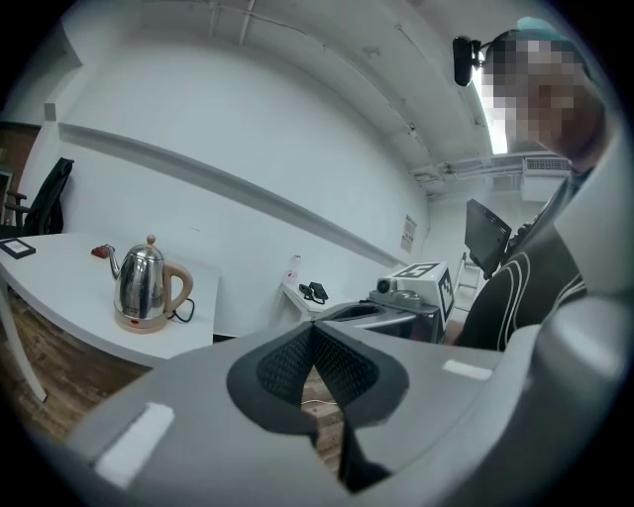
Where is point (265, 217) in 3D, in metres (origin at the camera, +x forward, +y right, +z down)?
(1.217, -0.425, -0.296)

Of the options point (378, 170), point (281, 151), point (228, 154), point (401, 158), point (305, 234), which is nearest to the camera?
point (228, 154)

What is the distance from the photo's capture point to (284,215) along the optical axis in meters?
1.293

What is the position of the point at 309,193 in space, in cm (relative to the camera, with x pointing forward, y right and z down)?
(124.0, -5.6, -50.7)

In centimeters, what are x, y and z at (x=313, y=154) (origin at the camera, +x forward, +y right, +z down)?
(121.3, -2.2, -88.1)

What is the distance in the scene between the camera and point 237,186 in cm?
107.3

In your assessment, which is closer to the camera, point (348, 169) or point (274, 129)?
point (274, 129)

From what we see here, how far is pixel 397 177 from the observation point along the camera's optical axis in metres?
1.858

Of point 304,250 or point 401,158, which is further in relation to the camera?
point 401,158

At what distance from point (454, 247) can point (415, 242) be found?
0.741 metres

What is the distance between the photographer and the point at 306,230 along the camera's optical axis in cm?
141.0

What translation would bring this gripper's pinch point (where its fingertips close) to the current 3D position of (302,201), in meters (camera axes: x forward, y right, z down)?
(1.108, -0.121, -0.480)

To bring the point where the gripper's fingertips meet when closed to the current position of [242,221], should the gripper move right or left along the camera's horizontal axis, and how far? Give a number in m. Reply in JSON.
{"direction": "left", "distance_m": 0.608}

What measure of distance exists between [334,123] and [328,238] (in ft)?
4.059

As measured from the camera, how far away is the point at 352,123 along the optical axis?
1378 millimetres

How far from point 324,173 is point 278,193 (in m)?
0.489

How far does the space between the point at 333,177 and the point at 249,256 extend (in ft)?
3.475

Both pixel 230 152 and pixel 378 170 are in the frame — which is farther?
pixel 378 170

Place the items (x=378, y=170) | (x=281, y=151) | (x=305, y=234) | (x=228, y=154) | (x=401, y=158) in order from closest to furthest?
(x=228, y=154) → (x=281, y=151) → (x=305, y=234) → (x=378, y=170) → (x=401, y=158)

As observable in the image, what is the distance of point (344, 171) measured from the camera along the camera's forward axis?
54.91 inches

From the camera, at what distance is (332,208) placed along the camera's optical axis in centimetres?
137.0

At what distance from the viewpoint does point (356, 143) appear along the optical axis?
56.33 inches

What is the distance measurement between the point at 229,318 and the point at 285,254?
77.1 cm

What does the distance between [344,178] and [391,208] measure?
0.860 m

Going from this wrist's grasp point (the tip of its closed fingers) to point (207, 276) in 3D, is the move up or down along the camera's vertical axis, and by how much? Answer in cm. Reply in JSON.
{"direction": "down", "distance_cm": 9.2}

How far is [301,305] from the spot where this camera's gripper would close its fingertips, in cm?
91.8

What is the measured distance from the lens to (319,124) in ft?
3.928
